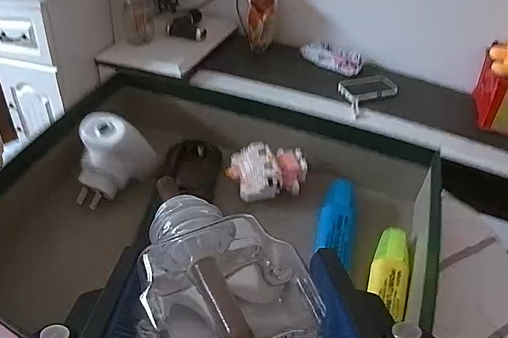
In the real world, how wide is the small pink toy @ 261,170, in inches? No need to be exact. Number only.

2

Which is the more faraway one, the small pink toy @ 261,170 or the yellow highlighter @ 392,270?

small pink toy

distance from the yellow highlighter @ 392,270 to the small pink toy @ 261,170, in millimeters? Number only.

111

